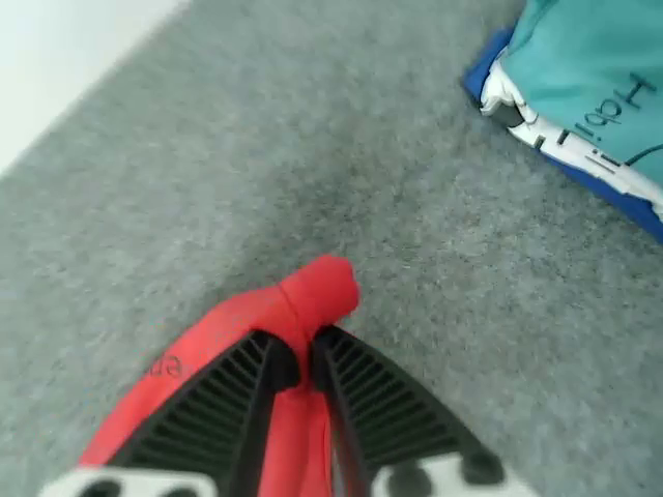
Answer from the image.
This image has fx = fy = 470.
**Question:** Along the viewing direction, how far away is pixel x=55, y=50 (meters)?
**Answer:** It's 0.367 m away.

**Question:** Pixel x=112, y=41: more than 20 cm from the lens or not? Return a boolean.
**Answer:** true

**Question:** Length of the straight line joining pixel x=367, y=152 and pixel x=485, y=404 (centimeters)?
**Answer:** Roughly 18.5 cm in a straight line.

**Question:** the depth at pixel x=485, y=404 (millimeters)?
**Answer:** It's roughly 285 mm from the lens.

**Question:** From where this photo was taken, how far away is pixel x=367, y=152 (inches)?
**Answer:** Approximately 13.3 in.

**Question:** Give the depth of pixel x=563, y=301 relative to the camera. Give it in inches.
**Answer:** Pixel x=563, y=301 sits about 11.5 in away.

